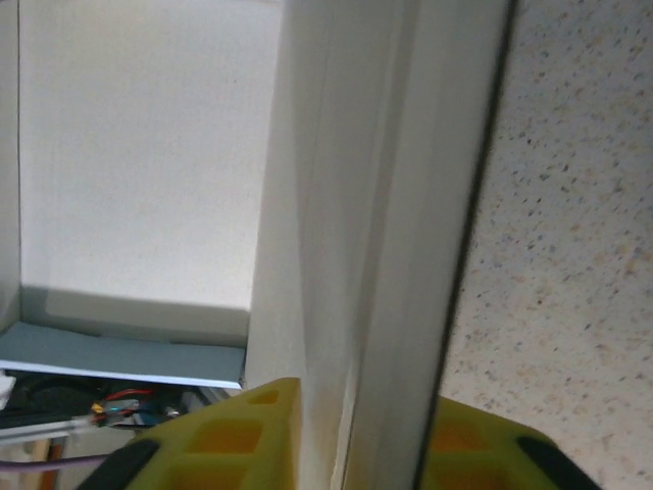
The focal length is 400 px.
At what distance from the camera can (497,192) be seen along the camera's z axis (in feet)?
0.692

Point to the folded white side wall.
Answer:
[377, 205]

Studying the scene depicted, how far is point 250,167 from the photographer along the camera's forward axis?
207 millimetres

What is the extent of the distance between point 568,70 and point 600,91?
0.020 m

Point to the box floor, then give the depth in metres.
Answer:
[143, 153], 0.202 metres

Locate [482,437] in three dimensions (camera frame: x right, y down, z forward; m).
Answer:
(0.025, 0.030, 0.064)

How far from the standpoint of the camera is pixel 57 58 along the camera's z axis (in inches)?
7.33

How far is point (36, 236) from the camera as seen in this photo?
20.6cm

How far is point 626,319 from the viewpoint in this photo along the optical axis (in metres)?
0.163

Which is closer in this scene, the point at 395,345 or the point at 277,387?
the point at 395,345

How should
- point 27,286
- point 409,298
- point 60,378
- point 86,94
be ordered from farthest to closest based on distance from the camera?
1. point 60,378
2. point 27,286
3. point 86,94
4. point 409,298

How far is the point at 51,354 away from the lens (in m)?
0.209

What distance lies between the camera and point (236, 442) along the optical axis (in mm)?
72

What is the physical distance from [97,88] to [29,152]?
4.8 cm

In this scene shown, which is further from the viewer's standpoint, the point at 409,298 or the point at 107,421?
the point at 107,421

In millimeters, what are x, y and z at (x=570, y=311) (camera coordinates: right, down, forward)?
(109, 28, 178)

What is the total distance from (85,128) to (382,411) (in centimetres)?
20.7

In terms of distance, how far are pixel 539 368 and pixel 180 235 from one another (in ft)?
0.625

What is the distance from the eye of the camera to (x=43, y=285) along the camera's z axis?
8.35 inches
